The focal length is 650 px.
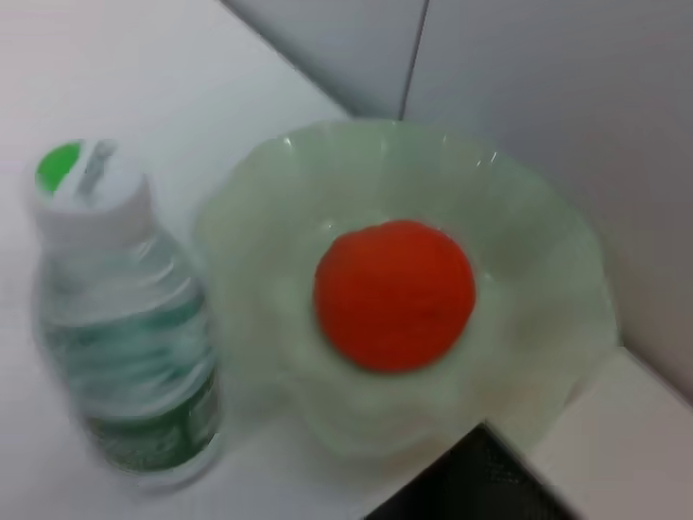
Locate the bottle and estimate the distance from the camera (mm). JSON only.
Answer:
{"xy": [125, 325], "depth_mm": 220}

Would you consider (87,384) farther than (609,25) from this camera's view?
No

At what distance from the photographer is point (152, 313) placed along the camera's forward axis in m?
0.22

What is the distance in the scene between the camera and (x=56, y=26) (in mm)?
518

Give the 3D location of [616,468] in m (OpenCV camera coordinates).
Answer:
(0.135, 0.107, 0.340)

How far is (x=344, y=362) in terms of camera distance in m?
0.35

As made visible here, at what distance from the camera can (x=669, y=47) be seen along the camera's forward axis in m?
0.30

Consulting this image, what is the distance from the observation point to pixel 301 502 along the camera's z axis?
0.31 meters

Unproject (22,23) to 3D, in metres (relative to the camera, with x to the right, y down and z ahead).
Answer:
(-0.258, -0.185, 0.515)

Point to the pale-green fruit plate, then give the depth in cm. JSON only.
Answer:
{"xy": [543, 218], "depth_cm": 38.0}

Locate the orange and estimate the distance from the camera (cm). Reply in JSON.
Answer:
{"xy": [396, 293], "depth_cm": 31.7}

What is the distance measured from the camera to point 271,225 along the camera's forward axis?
0.37 m

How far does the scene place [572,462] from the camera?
1.113 ft

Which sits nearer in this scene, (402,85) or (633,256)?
(633,256)

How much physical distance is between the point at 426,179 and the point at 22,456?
0.26 meters

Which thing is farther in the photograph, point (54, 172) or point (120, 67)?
point (120, 67)

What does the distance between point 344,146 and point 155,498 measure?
0.712 feet

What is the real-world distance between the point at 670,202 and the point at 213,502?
0.27 m

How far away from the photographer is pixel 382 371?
341mm

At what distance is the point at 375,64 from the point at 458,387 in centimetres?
23.5

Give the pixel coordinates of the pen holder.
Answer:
(466, 488)
